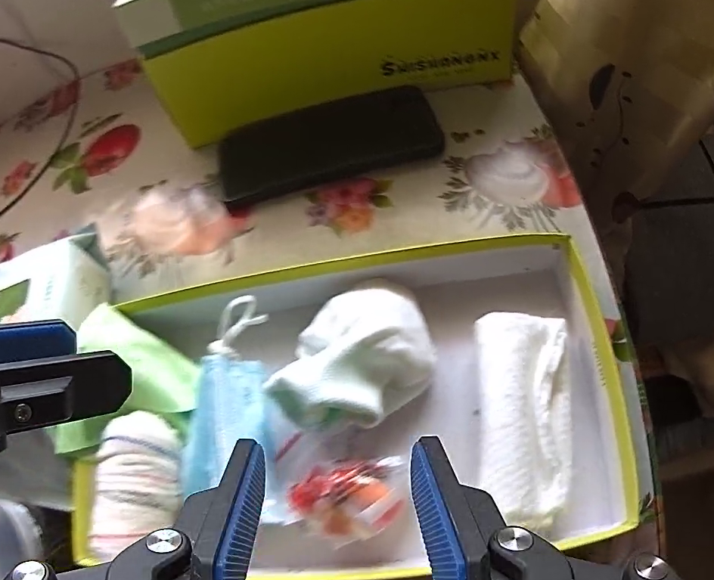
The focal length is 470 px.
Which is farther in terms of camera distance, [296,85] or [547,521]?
[296,85]

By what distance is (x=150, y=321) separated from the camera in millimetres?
264

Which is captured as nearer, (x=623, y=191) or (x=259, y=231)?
(x=259, y=231)

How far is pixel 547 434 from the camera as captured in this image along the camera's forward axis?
0.19m

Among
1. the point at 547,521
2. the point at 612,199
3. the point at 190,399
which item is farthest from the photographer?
the point at 612,199

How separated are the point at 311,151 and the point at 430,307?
0.481 feet

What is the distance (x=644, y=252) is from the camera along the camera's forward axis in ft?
1.43

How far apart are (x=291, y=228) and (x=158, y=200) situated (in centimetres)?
12.4

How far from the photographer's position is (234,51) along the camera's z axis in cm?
29.1

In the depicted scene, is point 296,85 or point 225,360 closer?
point 225,360

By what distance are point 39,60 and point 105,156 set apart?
21.1cm

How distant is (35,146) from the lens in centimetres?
43.3

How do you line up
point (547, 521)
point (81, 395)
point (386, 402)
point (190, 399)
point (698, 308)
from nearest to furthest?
point (81, 395) < point (547, 521) < point (386, 402) < point (190, 399) < point (698, 308)

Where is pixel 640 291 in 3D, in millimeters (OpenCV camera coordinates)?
(311, -5, 444)

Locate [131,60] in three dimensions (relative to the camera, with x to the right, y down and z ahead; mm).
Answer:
(-259, -277, 453)

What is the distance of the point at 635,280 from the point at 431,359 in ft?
1.15

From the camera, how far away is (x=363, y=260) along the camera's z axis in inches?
9.58

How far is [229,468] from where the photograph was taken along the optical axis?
0.334ft

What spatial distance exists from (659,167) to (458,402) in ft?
0.93

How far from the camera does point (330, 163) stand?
1.027 feet

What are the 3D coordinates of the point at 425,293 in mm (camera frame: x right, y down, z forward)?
(39, 2, 261)

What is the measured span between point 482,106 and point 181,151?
249mm

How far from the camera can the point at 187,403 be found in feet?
0.79
